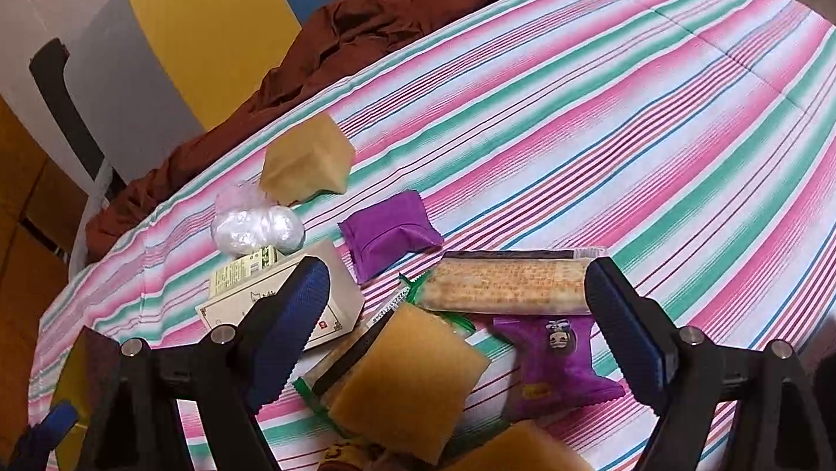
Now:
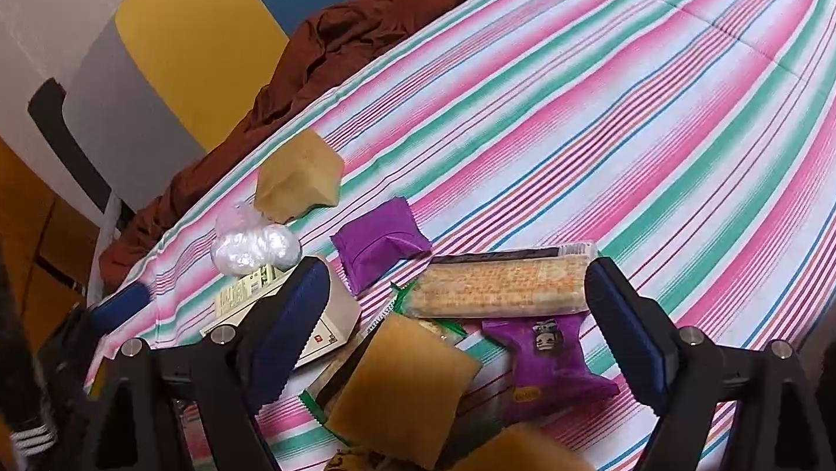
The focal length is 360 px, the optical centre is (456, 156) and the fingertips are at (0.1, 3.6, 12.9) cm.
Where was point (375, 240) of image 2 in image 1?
[387, 229]
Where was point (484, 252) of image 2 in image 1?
[497, 250]
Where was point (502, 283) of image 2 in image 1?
[520, 280]
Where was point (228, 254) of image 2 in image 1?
[230, 232]
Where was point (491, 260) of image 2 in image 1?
[505, 258]
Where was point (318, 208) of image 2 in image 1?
[325, 193]
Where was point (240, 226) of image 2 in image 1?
[243, 205]
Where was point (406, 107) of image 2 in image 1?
[423, 103]
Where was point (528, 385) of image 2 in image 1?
[538, 382]
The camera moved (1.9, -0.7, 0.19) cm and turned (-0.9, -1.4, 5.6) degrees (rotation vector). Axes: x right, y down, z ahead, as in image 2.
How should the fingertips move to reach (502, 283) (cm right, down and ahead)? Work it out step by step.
Match in image 1: (520, 280)
Lens distortion: small
With the camera's turn undone = (520, 280) rotated by (0.9, 1.4, -5.6) degrees = (540, 267)
Shift in x = 540 - 502 = 38 px
Pixels from centre = 540 - 456 = 84 px
Depth = (focal length * move right - pixels from centre * move ahead) / shift = (360 * 1.9 - 84 * 0.19) / 38 = (684 - 15.96) / 38 = 668.04 / 38 = 17.6 cm
Right of the camera: about 2.4 cm
Down from the camera: about 6.5 cm
From the fingertips = (right, down, depth) - fingertips = (2.4, 6.5, 17.6) - (0.1, 3.6, 12.9) = (2.3, 2.9, 4.7) cm
Between the fingers? no
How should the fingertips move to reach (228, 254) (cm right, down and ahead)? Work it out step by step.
Match in image 1: (230, 232)
Lens distortion: too large to triangulate
Depth: about 24.1 cm
Right of the camera: about -18.4 cm
Down from the camera: about 7.9 cm
From the fingertips = (right, down, depth) - fingertips = (-18.4, 7.9, 24.1) - (0.1, 3.6, 12.9) = (-18.5, 4.3, 11.2) cm
Between the fingers? no
